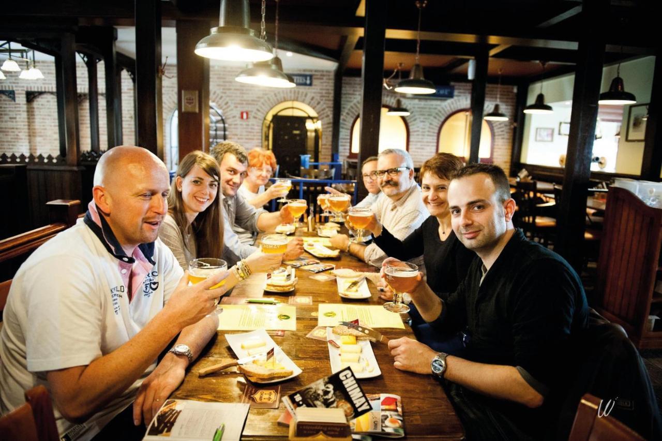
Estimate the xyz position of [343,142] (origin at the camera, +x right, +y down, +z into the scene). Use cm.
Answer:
(35, -214, 1116)

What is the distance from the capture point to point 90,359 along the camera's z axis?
1.12 m

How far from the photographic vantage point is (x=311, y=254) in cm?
273

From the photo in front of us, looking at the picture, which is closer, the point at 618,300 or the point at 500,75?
the point at 618,300

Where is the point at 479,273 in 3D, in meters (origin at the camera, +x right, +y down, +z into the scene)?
(0.63, 0.22, 1.73)

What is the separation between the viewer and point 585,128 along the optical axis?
404 cm

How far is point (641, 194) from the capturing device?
3674 millimetres

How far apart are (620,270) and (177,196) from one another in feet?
12.9

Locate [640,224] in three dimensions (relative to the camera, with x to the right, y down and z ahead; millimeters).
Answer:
(2726, 39, 3592)

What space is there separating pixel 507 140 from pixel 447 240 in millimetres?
10692

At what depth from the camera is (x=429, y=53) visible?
8023mm

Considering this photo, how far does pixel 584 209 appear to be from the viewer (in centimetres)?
418

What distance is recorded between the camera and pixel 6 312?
1217mm

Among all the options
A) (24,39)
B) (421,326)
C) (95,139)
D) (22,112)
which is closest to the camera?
(421,326)

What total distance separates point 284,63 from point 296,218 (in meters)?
8.32

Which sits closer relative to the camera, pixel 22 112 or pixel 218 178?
pixel 218 178

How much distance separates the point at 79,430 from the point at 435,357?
112 centimetres

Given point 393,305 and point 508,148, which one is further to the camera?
point 508,148

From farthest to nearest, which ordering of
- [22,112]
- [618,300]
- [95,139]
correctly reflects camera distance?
[22,112] > [95,139] > [618,300]

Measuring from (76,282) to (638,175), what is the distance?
29.9ft

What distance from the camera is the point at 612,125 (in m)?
11.6

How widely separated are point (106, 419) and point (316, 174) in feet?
24.0

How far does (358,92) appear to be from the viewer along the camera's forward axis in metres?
11.1
